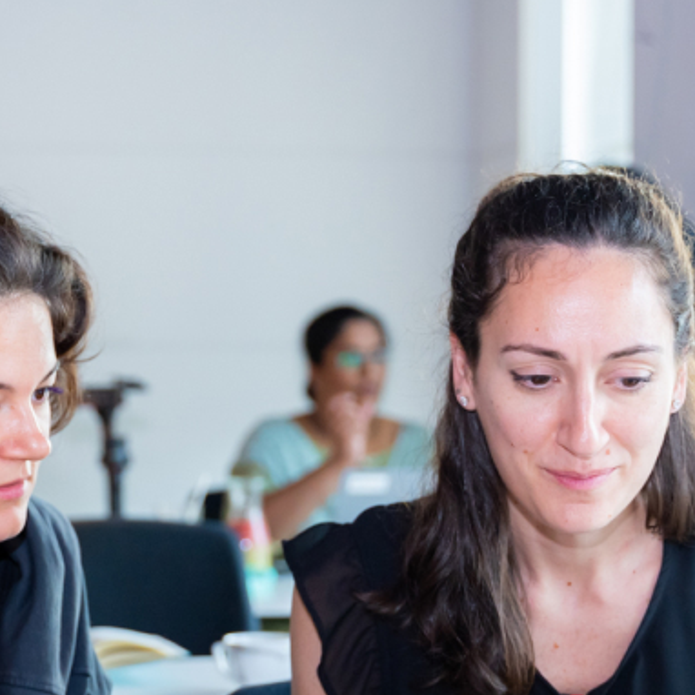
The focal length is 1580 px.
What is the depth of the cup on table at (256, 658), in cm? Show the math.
Endpoints: (212, 657), (290, 657)
Real size: about 11.3 cm
Apparent size = 290 - 212 = 78 px
Distance = focal length * real size / apparent size = 1580 * 11.3 / 78 = 228.9 cm
